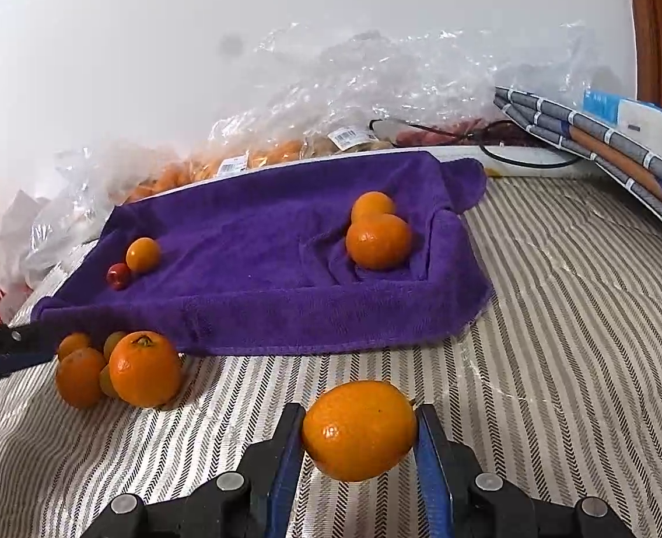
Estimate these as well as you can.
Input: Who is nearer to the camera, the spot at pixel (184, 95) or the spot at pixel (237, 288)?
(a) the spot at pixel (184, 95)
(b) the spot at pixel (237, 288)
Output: (b)
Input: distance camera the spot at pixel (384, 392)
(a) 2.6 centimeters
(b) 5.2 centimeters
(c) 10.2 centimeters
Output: (c)
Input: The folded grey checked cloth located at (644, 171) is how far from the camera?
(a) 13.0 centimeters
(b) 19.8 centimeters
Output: (b)
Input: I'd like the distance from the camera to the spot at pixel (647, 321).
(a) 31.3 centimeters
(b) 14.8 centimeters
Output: (b)
